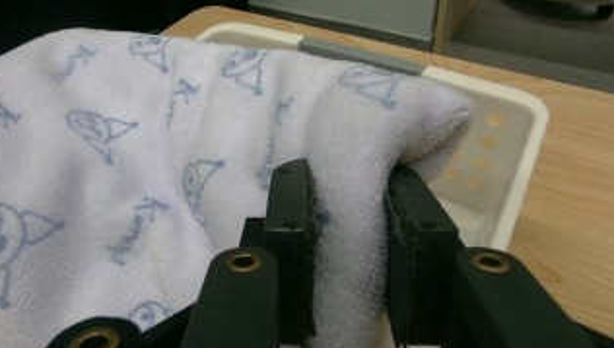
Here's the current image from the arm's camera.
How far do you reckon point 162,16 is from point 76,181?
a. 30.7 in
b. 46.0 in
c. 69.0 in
b.
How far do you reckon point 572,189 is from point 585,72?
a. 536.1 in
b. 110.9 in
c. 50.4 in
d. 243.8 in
c.
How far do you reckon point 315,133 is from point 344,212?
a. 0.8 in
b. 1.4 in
a.
